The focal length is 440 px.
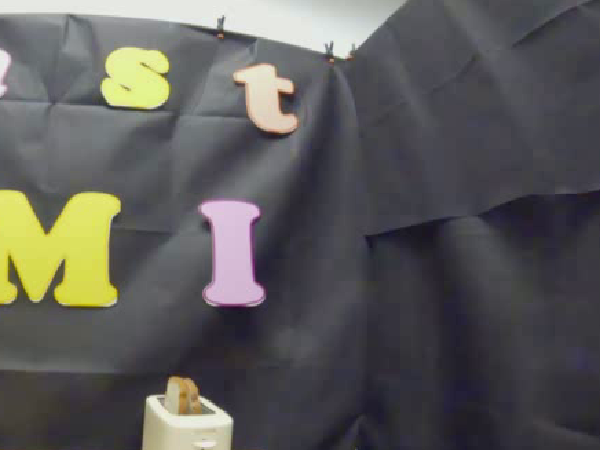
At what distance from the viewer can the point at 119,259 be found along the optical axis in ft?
3.151

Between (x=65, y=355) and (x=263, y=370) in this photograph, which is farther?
(x=263, y=370)

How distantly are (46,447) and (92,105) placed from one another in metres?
0.991

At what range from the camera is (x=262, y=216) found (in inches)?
46.42

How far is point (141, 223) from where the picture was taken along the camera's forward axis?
101.7 centimetres

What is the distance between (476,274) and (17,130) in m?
1.116

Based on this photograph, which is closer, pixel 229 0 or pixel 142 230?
pixel 142 230

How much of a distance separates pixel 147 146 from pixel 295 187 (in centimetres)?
41.3

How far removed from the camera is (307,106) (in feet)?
4.540

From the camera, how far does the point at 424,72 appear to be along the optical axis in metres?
1.103

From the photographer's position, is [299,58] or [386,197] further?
[299,58]

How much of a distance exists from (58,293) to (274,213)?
1.967 ft

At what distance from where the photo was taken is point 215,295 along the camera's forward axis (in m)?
1.054

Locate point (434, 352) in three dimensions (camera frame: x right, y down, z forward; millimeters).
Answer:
(335, 310, 978)

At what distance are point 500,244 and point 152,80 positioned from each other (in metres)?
0.987

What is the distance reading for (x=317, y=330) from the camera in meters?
1.163

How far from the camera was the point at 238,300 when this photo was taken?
3.548ft

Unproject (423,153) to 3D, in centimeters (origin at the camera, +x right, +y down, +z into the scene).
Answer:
(33.5, -22.3, 111.9)

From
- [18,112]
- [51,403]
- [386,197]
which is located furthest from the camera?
[386,197]

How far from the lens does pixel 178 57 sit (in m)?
1.235

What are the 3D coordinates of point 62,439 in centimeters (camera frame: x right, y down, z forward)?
(-49.7, 53.6, 75.5)

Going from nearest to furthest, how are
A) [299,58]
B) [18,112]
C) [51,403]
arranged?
1. [51,403]
2. [18,112]
3. [299,58]

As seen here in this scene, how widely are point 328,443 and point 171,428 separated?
0.653 metres
